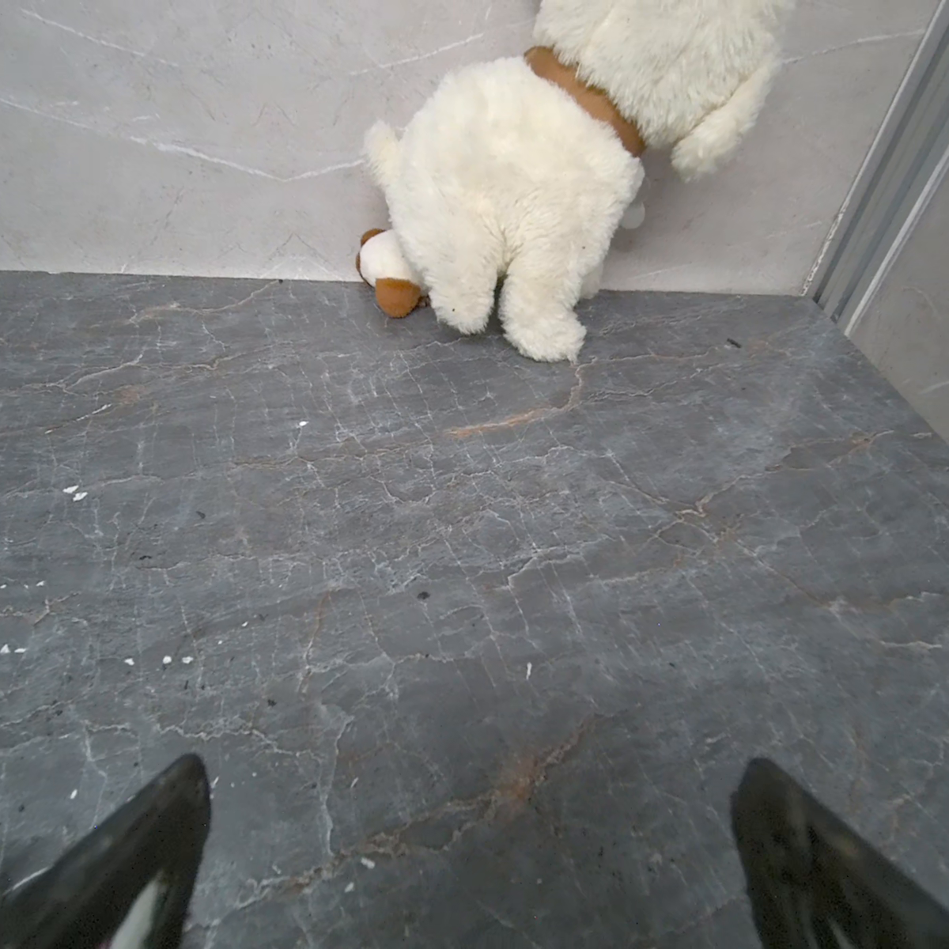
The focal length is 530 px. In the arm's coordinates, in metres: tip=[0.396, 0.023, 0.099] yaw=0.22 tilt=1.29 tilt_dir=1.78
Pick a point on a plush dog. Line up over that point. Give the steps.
Plush dog: pixel (506, 188)
Spot straight below the gripper: (468, 899)
Offset right in the image: about 0.009 m
Offset up in the image: about 0.274 m
Image right, in the arm's axes = (cos(yaw), sin(yaw)) = (cos(0.22), sin(0.22)) = (0.976, 0.218)
Image up, in the arm's axes = (-sin(yaw), cos(yaw)) = (-0.218, 0.976)
Move = offset right * image right + offset up * image up = 0.009 * (0.976, 0.218) + 0.274 * (-0.218, 0.976) = (-0.051, 0.269) m
New position = tip + move = (0.396, 0.023) + (-0.051, 0.269) = (0.345, 0.292) m
Distance to move = sqrt((-0.051)^2 + 0.269^2) = 0.274 m
Lined up to begin with (within 0.02 m)? 0.274 >= 0.02, so no
